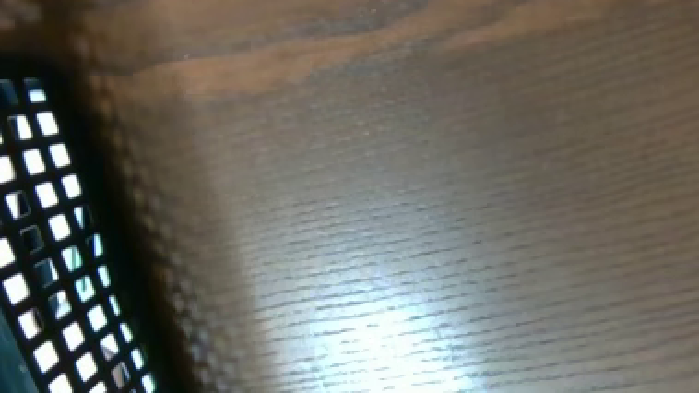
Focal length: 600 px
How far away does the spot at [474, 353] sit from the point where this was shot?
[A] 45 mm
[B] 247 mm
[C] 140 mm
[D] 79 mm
B
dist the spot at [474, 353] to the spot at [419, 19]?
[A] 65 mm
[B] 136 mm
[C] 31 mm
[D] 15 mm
B
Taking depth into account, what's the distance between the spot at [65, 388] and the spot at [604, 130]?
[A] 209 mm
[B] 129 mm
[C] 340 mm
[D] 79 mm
A
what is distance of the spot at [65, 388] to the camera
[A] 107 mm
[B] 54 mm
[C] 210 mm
C
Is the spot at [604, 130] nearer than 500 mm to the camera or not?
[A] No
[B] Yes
B
